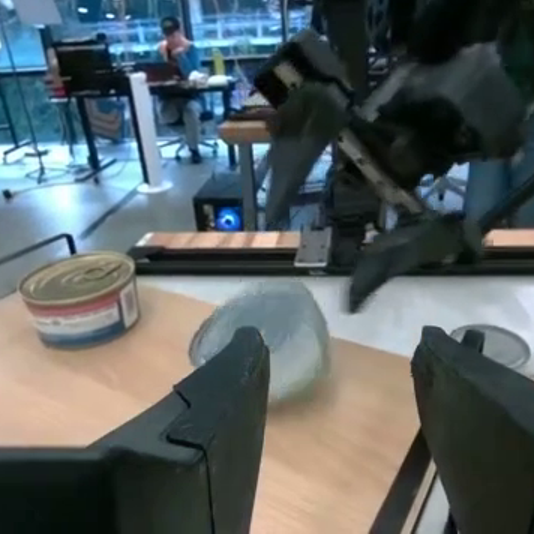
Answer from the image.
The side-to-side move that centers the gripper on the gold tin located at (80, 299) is 164 millimeters to the left.
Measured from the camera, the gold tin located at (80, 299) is 346 millimeters away.
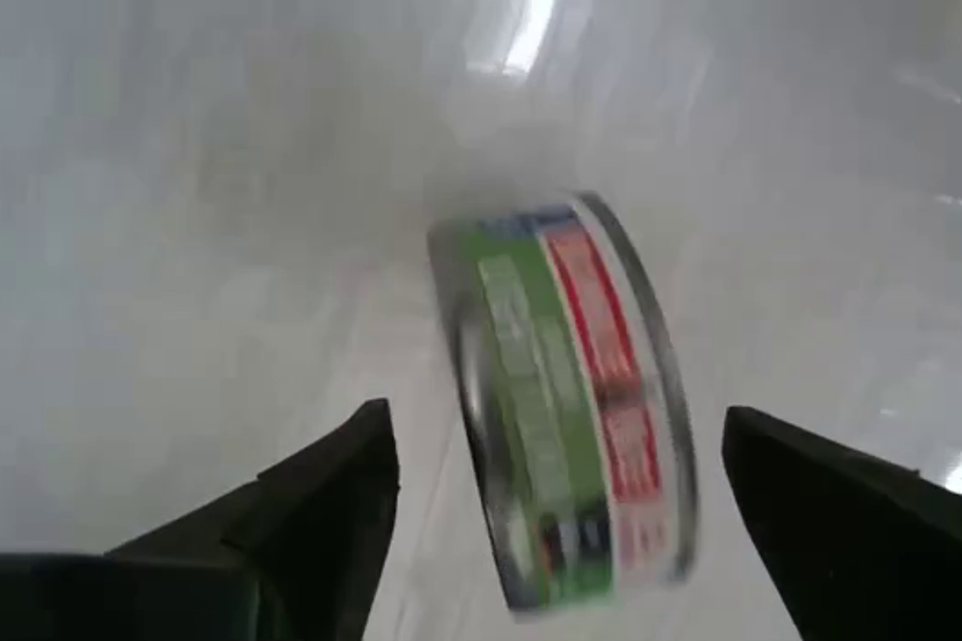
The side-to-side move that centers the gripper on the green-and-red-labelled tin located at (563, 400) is 4 millimeters to the left.
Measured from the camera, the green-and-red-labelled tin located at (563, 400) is 89 millimeters away.
